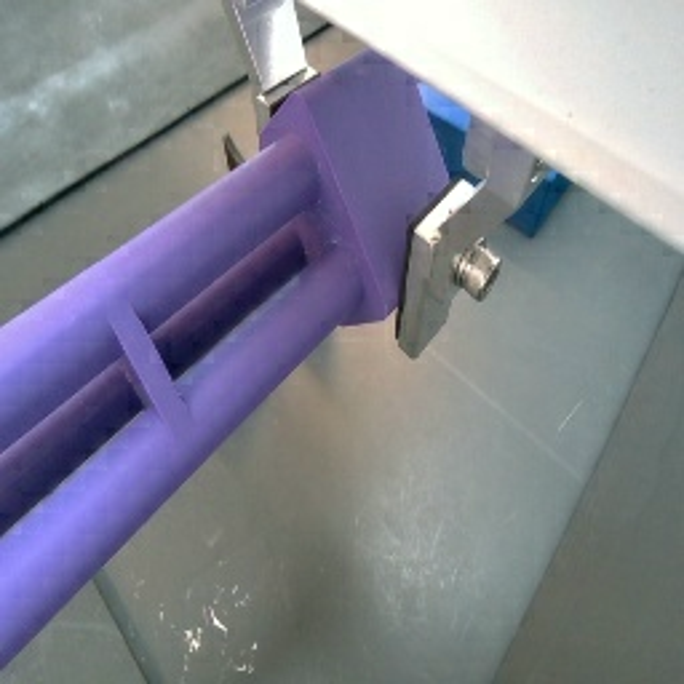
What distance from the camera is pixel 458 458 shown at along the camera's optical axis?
290 millimetres

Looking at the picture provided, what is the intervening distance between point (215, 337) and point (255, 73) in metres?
0.068

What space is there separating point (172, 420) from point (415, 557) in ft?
0.684

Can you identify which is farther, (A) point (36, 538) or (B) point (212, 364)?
(B) point (212, 364)

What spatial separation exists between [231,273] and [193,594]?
7.65 inches

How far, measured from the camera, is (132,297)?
8.8 centimetres

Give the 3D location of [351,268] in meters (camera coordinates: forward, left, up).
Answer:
(0.120, -0.005, 0.016)

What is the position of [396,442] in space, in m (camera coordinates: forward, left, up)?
(0.297, -0.045, -0.054)

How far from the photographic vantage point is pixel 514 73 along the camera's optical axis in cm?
6.1

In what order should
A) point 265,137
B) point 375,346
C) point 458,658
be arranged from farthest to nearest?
point 375,346 > point 458,658 > point 265,137

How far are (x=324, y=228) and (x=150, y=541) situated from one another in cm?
22.3

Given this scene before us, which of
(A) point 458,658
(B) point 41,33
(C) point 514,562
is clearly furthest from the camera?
(B) point 41,33

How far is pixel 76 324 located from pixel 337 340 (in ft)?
0.863

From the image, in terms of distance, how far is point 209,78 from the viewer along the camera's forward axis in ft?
1.669

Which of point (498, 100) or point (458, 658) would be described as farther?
point (458, 658)

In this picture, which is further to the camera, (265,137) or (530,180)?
(265,137)

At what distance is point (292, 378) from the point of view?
0.324 metres

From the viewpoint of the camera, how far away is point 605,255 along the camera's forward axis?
37.8cm

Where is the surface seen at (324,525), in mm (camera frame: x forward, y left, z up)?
(271, 6, -89)

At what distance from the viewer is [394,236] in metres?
0.123

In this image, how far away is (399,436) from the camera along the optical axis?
0.299 meters

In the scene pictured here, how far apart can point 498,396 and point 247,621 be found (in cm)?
20.9

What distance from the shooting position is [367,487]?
0.924ft
